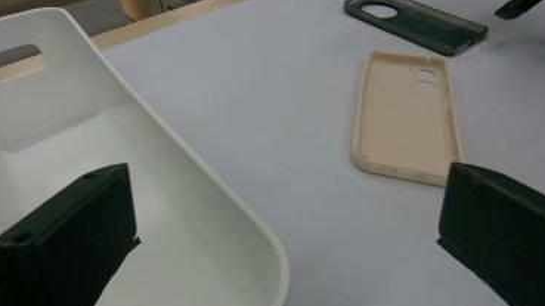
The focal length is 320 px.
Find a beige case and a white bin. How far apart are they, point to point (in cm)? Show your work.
Beige case: at (408, 147), depth ≈ 25.7 cm
White bin: at (55, 123), depth ≈ 27.5 cm
Offset in the image plane ≈ 29.7 cm
Depth offset = 27.5 - 25.7 = 1.8 cm
Distance = √(offset in the image plane² + depth offset²) = √(29.7² + 1.8²) = 29.8 cm
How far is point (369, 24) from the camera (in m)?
0.415
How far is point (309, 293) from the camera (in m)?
0.179
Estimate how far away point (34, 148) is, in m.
0.265
